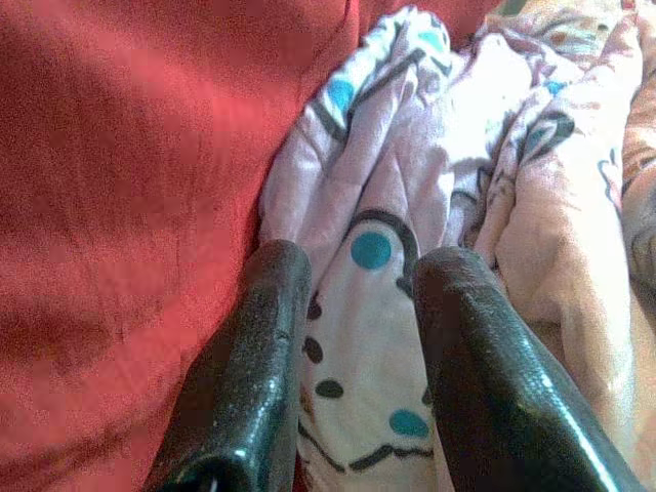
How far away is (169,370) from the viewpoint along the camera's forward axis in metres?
0.24

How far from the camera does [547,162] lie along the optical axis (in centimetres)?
27.0

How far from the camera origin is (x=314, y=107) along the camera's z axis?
10.99 inches

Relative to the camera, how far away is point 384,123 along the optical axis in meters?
0.30

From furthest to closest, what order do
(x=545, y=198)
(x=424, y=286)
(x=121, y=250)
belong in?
(x=545, y=198) → (x=121, y=250) → (x=424, y=286)

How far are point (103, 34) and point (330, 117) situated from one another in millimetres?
203

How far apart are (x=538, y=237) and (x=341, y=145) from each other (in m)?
0.14

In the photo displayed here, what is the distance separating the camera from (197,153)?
16.0 centimetres

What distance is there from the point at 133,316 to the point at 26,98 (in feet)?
0.38

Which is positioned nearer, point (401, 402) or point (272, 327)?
point (272, 327)

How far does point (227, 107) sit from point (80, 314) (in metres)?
0.10

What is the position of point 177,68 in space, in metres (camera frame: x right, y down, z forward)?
(-0.044, -0.053, 0.124)

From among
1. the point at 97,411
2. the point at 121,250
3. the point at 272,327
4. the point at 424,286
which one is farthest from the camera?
the point at 97,411

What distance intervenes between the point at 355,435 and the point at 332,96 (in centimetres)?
25.4

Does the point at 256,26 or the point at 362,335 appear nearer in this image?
the point at 256,26

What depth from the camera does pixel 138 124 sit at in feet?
0.40

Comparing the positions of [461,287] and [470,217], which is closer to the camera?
[461,287]

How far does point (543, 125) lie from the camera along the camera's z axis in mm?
305

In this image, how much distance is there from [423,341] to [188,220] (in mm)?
131

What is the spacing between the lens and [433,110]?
305 mm

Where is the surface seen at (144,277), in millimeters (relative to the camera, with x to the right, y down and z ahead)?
(-78, 14, 177)

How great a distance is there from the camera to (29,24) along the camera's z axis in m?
0.08

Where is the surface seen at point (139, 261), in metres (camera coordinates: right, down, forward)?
(-0.076, 0.007, 0.169)
